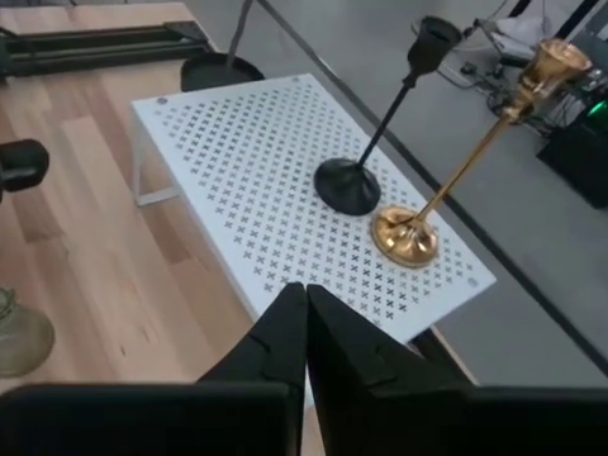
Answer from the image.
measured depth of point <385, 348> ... 7 cm
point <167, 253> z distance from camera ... 48 cm
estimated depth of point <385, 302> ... 35 cm
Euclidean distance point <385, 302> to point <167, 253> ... 27 cm
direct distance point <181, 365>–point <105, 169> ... 28 cm
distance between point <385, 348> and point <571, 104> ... 333 cm
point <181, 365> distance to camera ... 41 cm
